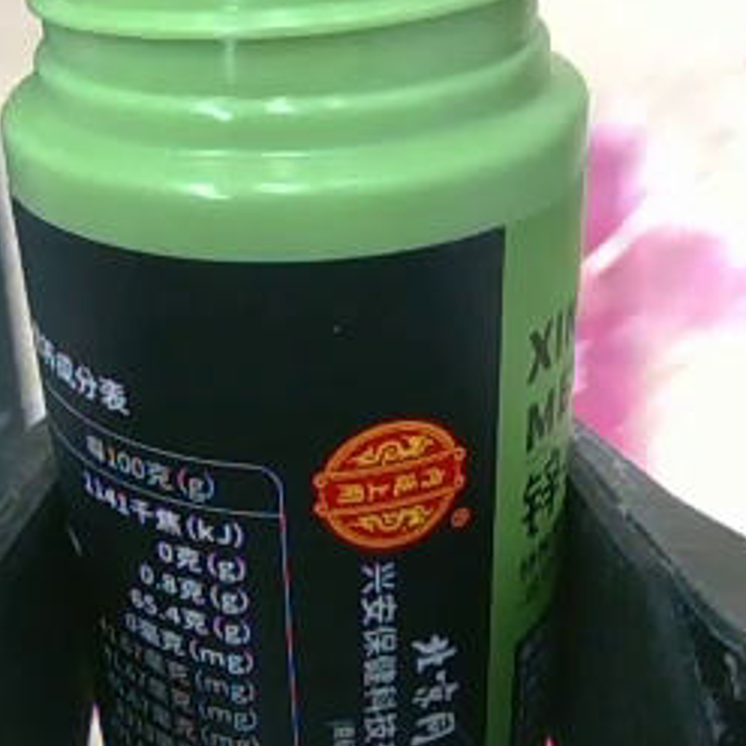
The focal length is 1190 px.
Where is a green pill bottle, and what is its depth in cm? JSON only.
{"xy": [293, 148], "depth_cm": 8.1}
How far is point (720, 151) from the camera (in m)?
0.362
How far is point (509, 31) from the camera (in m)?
0.086
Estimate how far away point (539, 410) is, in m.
0.098
